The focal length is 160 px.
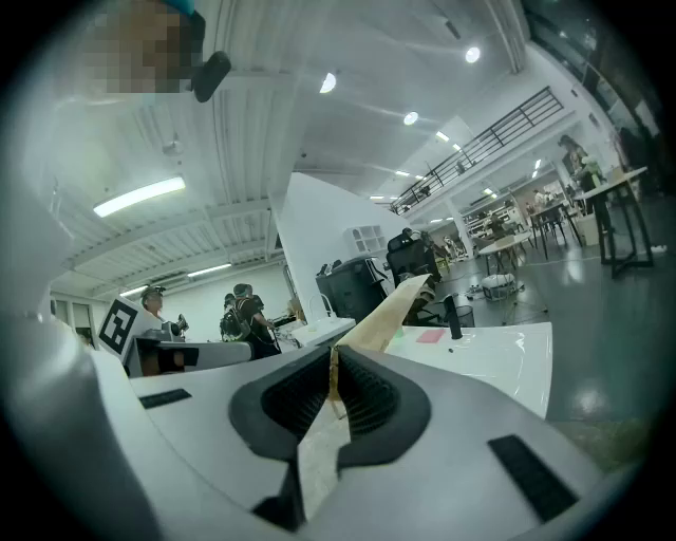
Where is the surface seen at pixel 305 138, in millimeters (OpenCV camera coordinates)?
(-1037, -4324, 4431)

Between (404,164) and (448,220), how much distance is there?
3205 millimetres

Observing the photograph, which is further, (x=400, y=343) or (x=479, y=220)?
(x=479, y=220)

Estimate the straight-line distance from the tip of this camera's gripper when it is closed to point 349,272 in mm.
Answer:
1731

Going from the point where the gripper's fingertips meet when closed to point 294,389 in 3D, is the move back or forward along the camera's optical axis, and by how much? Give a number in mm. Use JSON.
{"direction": "back", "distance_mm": 34}

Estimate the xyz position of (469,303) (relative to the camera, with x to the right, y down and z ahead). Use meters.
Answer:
(1.751, 0.468, 1.732)

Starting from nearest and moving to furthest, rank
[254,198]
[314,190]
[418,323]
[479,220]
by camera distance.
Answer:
1. [418,323]
2. [254,198]
3. [314,190]
4. [479,220]

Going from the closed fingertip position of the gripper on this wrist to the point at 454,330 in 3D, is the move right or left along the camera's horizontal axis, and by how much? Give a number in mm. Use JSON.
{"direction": "right", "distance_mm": 474}

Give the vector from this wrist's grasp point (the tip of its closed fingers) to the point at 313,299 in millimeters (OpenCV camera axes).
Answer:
(-309, 362, 1987)

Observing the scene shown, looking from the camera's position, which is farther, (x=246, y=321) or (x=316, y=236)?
(x=316, y=236)

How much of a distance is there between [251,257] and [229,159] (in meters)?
3.328

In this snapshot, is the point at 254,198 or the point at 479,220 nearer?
the point at 254,198

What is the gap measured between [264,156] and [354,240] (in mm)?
2298

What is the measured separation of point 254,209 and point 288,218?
2.403ft

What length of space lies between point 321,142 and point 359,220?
140.77 inches

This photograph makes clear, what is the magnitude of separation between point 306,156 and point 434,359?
22.107ft

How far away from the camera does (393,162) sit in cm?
611.2

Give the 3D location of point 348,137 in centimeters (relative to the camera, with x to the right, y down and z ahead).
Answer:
(40.5, -474.1, 485.1)

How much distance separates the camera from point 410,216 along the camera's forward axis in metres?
6.147

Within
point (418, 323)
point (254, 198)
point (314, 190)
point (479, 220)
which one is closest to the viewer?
point (418, 323)

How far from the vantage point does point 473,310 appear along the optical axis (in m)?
1.524

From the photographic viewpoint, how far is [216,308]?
3.808 meters

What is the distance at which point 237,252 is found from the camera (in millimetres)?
3730

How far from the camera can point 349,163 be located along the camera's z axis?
6223 millimetres

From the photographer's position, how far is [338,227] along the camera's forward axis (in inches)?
136.97

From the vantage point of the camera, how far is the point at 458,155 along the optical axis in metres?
4.435

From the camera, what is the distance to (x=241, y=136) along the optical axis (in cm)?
128.1
